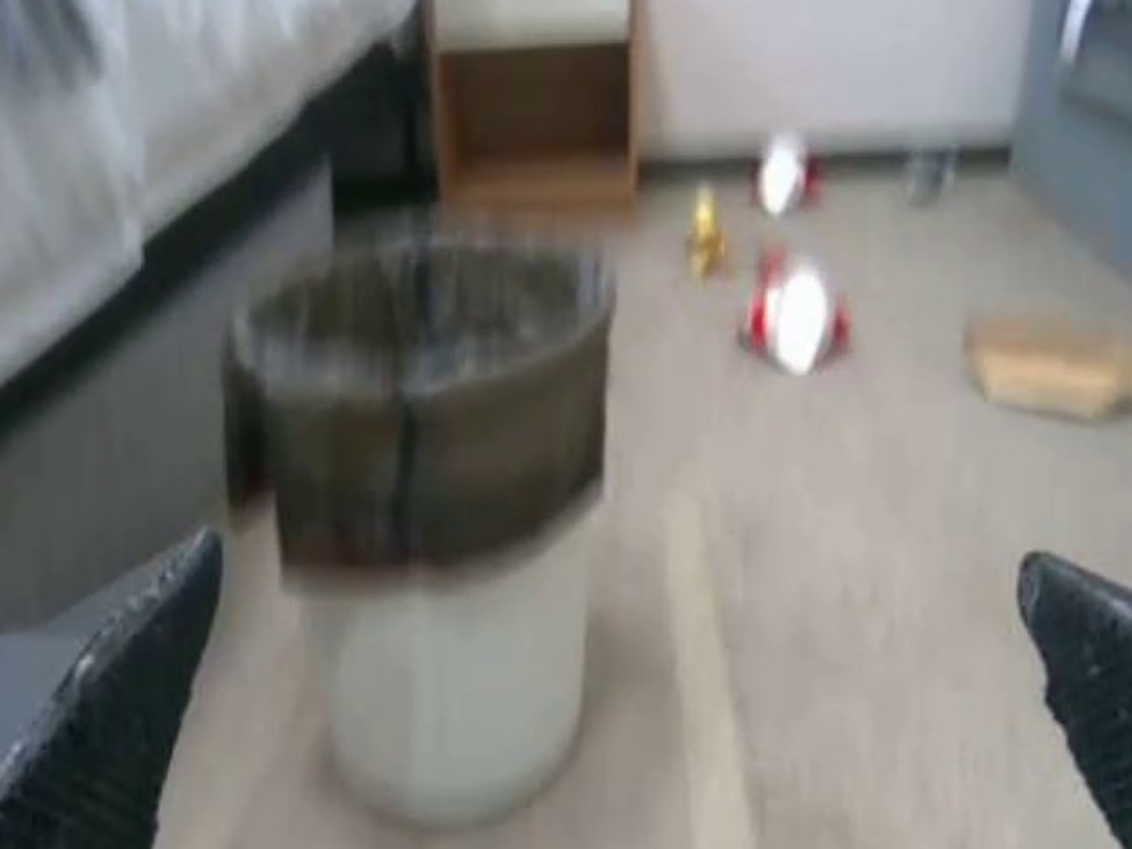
would the trash can be more than 460 millimeters across
A) No
B) Yes
-> A
How do the trash can and the nightstand compare, which is closer to the camera?
A) the nightstand
B) the trash can
-> B
